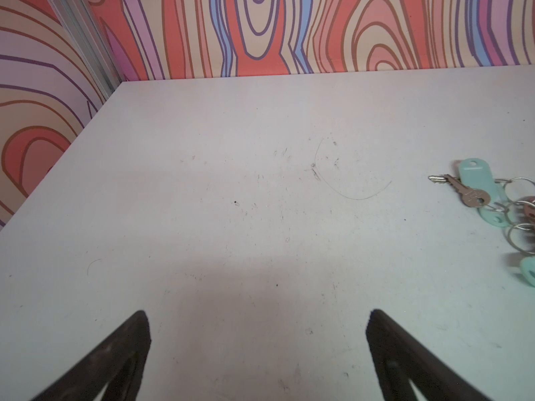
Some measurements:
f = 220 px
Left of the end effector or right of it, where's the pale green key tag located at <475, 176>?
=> right
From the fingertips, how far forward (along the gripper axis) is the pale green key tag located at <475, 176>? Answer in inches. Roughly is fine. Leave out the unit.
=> 5
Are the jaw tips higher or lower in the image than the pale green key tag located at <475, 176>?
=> lower
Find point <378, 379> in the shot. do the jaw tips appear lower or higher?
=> higher
